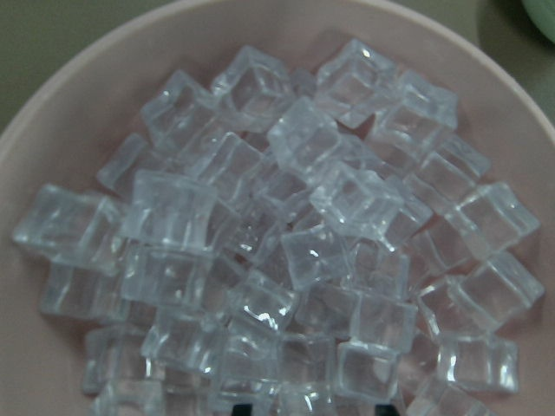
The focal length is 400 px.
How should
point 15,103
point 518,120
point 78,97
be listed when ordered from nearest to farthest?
point 78,97 → point 518,120 → point 15,103

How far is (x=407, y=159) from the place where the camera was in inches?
6.63

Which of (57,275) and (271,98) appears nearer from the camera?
(57,275)

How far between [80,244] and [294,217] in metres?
0.076

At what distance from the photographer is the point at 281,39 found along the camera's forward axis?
0.487ft

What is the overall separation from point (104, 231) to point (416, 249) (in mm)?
125

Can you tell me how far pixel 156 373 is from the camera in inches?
5.56

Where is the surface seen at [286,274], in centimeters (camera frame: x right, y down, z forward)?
(0.3, 2.6, 15.5)

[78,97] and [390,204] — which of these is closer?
[78,97]

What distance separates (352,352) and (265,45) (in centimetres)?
12.0

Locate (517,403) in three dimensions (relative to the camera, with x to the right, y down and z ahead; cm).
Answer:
(9.9, 8.1, 16.5)

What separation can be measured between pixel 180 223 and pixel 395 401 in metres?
0.110

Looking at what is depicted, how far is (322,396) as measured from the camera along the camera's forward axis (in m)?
0.149

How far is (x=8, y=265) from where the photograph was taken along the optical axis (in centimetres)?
11.6

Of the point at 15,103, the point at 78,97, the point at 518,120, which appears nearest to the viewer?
the point at 78,97

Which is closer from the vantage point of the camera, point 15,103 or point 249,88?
point 249,88

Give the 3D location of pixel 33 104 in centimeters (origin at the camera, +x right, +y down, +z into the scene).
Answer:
(-7.0, -2.9, 11.4)

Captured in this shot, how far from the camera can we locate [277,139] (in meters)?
0.157

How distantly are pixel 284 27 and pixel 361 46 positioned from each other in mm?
31

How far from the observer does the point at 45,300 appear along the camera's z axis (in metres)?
0.129

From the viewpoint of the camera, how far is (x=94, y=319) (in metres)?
0.140

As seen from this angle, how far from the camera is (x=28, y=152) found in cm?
11.8

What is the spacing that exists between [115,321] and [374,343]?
96 mm
